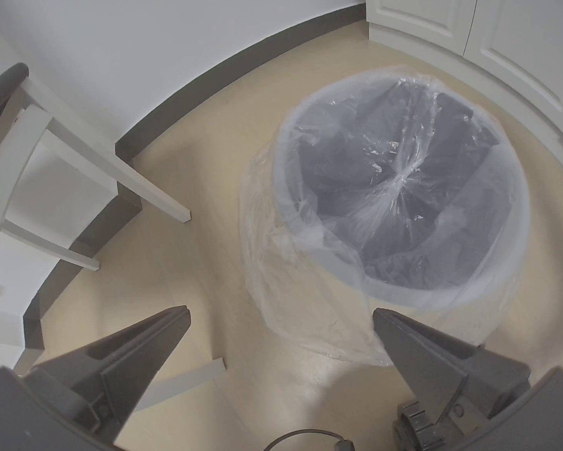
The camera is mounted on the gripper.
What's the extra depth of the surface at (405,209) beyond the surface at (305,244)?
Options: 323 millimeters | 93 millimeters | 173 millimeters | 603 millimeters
93 millimeters
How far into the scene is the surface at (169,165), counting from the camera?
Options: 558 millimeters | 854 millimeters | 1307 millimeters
558 millimeters
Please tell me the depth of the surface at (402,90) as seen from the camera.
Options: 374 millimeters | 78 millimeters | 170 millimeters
170 millimeters
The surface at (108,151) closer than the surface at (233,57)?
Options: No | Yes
Yes
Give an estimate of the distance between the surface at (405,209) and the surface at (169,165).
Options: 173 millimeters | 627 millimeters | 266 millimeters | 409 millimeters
627 millimeters
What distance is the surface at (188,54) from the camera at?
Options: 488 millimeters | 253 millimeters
488 millimeters
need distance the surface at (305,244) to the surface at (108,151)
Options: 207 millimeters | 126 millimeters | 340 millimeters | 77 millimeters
340 millimeters
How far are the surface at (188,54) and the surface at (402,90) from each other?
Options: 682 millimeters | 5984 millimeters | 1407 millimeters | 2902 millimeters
682 millimeters
